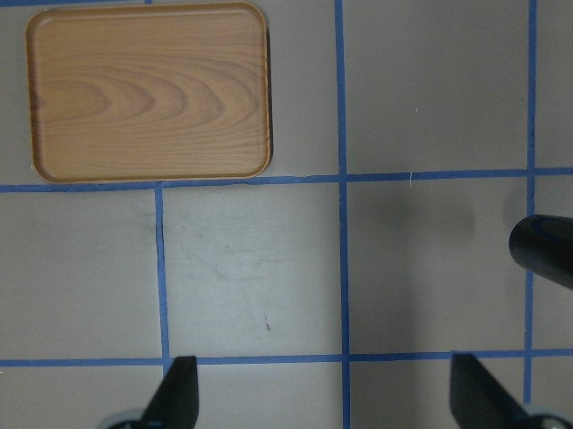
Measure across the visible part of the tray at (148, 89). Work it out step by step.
Actual span ≈ 31.2 cm
Edges: (29, 96), (269, 88)
Span in the image = sqrt((269 - 29)^2 + (96 - 88)^2) = 240 px
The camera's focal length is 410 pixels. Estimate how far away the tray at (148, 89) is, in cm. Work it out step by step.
Distance = focal length * actual span / span in the image = 410 * 31.2 / 240 = 53.3 cm
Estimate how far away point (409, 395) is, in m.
0.554
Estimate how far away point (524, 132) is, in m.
0.527
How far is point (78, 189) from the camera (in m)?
0.544
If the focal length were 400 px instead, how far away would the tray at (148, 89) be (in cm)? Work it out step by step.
Distance = focal length * actual span / span in the image = 400 * 31.2 / 240 = 52.0 cm
